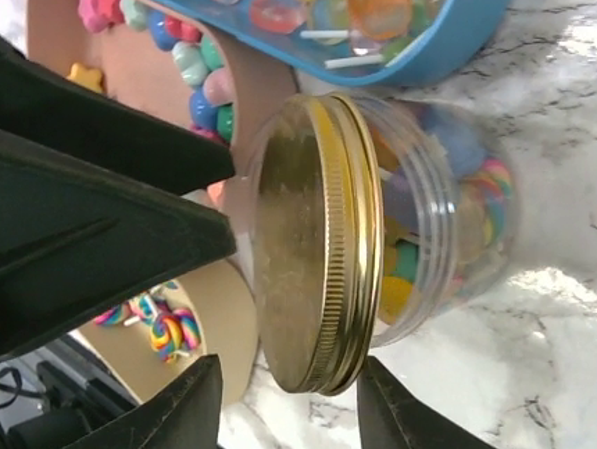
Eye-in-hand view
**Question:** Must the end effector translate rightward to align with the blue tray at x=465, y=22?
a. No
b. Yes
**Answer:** b

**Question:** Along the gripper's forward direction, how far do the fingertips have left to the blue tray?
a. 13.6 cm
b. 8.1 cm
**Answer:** b

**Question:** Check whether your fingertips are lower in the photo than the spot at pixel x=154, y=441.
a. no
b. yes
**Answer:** a

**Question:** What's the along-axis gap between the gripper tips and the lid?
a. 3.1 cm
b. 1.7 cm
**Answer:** b

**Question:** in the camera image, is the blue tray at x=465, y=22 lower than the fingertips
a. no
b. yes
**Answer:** a

